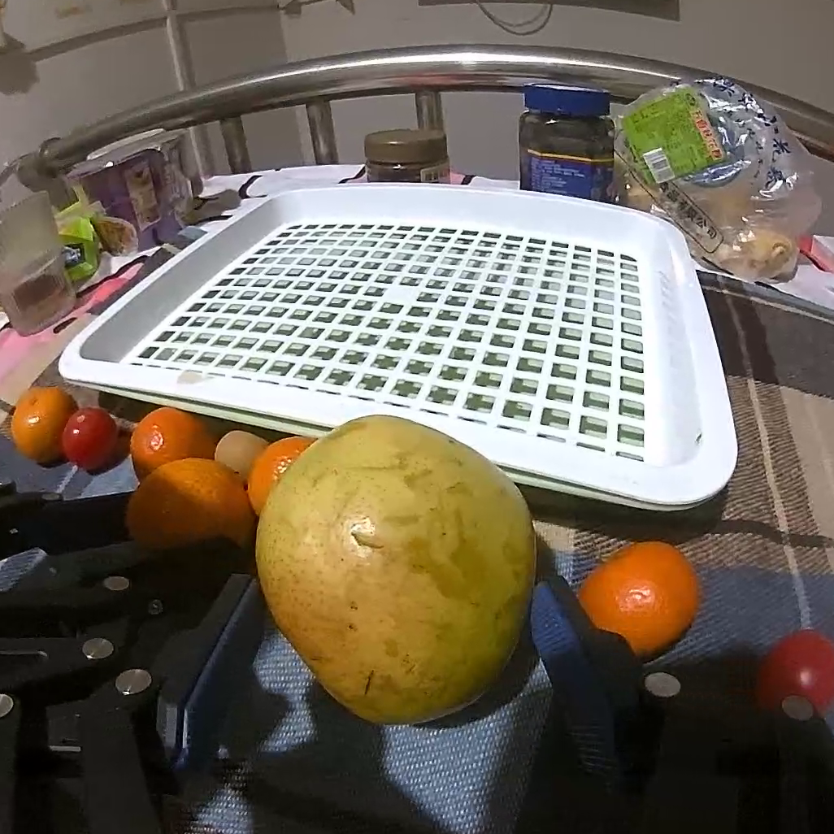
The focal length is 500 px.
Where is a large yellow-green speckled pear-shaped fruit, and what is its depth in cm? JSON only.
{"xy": [394, 540], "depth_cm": 9.8}
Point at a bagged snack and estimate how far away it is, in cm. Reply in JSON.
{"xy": [701, 155], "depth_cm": 26.2}
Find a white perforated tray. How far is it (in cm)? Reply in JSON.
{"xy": [539, 327], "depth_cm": 23.7}
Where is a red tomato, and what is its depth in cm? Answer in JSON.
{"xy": [92, 430], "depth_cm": 20.0}
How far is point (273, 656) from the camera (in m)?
0.15
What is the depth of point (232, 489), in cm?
15.9
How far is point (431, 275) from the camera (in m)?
0.28
